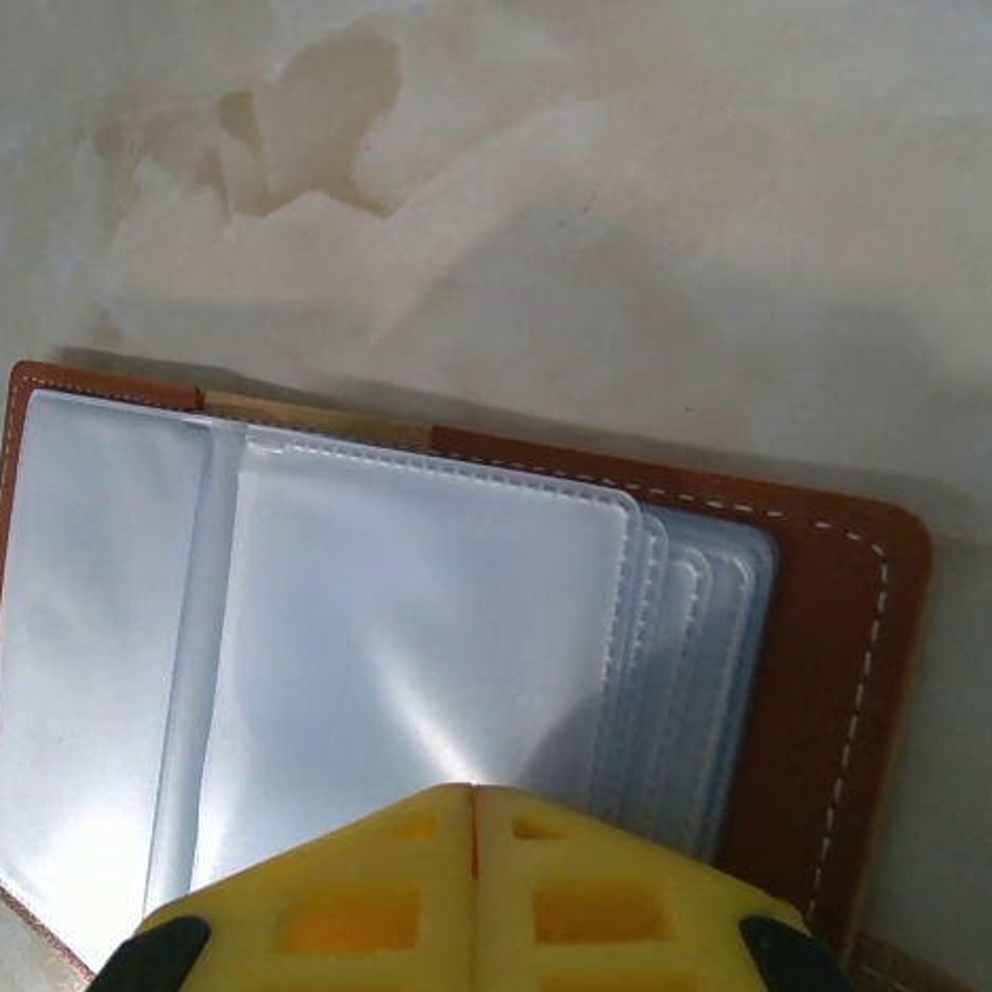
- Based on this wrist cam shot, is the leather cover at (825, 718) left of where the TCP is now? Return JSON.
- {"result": false}
